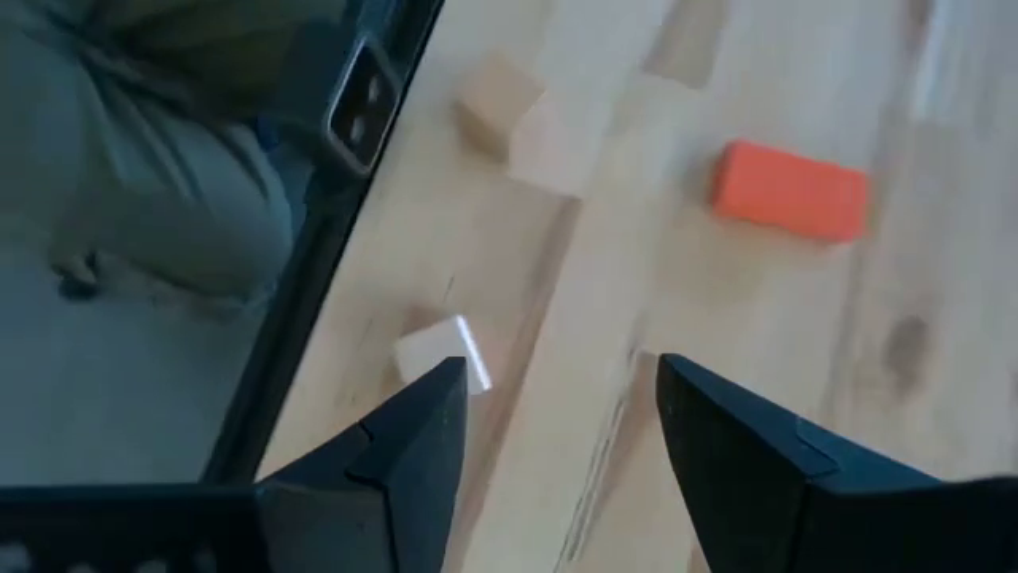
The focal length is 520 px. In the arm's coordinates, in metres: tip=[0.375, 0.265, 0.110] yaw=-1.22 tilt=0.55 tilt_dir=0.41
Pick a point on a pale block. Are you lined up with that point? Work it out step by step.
Pale block: pixel (442, 341)
Spot straight below the gripper: (552, 381)
Offset right in the image ≈ -0.047 m
Offset up in the image ≈ 0.017 m
Image right, in the arm's axes = (cos(yaw), sin(yaw)) = (cos(-1.22), sin(-1.22)) = (0.344, -0.939)
Image up, in the arm's axes = (-sin(yaw), cos(yaw)) = (0.939, 0.344)
Move = offset right × image right + offset up × image up = -0.047 × (0.344, -0.939) + 0.017 × (0.939, 0.344) = (0.000, 0.050) m
New position = tip + move = (0.375, 0.265) + (0.000, 0.050) = (0.375, 0.315) m
Distance to move = √(0.000² + 0.050²) = 0.050 m
Lined up (within 0.02 m)? 0.050 ≥ 0.02, so no
